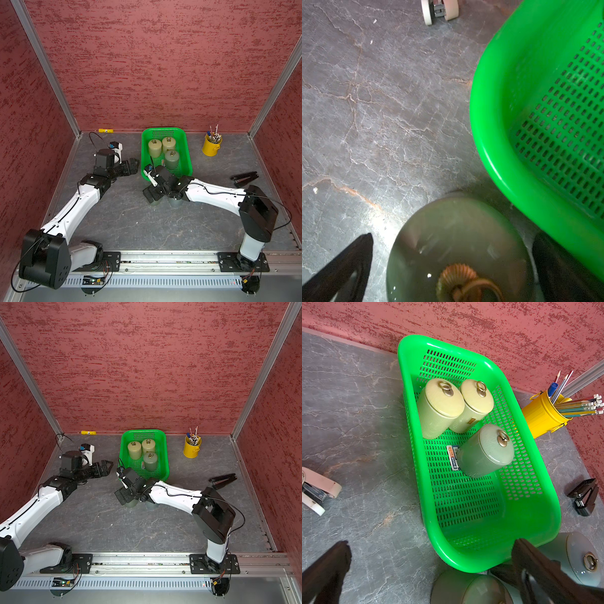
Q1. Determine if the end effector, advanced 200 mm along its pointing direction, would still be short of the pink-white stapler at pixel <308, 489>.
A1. nope

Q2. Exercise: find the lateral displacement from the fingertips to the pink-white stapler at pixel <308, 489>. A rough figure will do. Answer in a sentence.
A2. The off-center distance of the pink-white stapler at pixel <308, 489> from the gripper centerline is 161 mm to the left.

